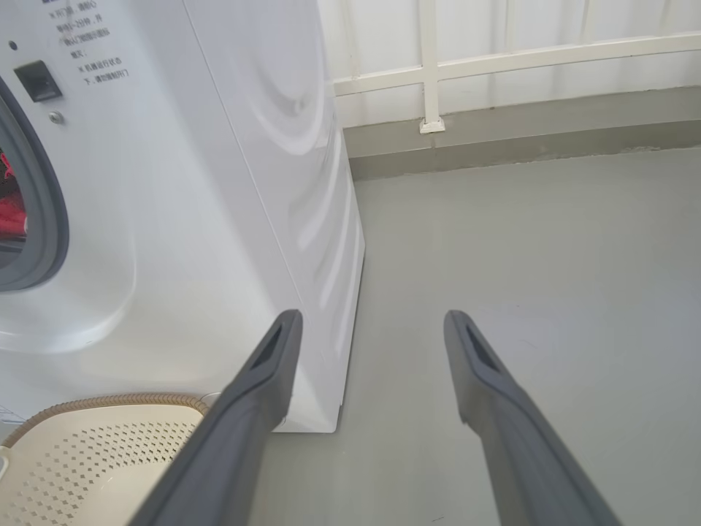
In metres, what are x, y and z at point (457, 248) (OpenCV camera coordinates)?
(0.208, -0.027, 0.692)

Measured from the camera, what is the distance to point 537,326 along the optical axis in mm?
522

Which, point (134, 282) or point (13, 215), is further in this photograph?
point (13, 215)

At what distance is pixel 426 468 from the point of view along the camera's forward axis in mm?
406

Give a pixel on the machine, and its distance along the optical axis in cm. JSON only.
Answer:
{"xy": [223, 182], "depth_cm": 23.6}

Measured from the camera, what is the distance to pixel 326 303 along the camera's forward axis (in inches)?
17.30

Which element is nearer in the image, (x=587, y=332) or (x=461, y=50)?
(x=587, y=332)

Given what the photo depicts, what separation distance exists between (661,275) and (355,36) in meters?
0.818

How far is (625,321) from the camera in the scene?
0.497m

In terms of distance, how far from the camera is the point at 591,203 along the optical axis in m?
0.711

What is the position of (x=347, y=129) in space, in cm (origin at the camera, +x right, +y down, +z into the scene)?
(-1.0, -40.0, 107.1)

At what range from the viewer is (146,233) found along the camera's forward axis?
0.258m

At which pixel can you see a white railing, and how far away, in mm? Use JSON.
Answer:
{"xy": [553, 55], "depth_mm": 829}

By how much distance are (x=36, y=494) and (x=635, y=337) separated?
30.98 inches

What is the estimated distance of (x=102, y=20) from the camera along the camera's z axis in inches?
6.71

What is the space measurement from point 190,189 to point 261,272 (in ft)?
0.269

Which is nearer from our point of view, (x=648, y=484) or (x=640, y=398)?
(x=648, y=484)

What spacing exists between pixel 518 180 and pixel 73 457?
0.949 m

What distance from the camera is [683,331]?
0.465 meters
